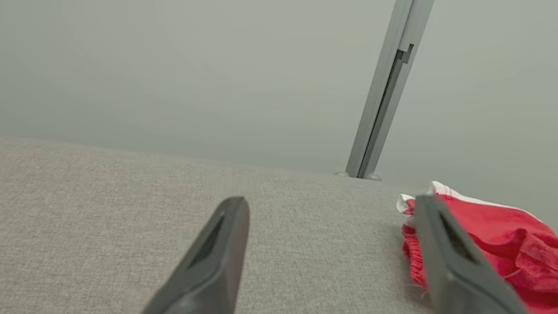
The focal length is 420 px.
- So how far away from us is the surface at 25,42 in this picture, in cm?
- 64.4 cm
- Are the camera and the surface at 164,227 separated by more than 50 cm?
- nope
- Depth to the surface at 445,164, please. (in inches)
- 32.5 in
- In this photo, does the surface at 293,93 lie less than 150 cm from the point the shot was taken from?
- yep
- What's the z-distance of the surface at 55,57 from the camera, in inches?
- 25.9 in
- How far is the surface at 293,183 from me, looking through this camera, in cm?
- 44.5 cm
